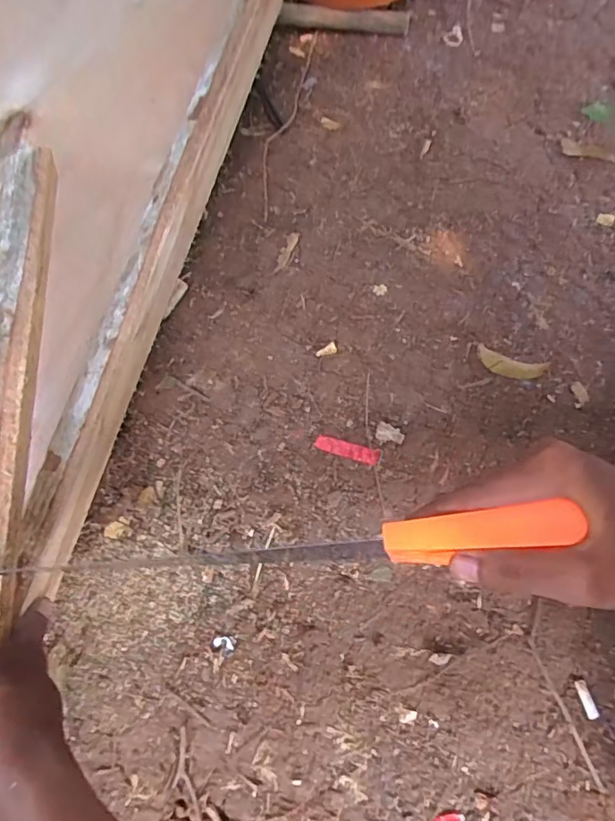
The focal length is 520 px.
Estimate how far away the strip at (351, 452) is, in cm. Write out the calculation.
Edges: (315, 441), (379, 459)
Actual size ~ 6.1 cm
Size in the image = sqrt((379 - 315)**2 + (459 - 441)**2) = 66 px
Depth = focal length * actual size / size in the image = 520 * 6.1 / 66 = 48.1 cm
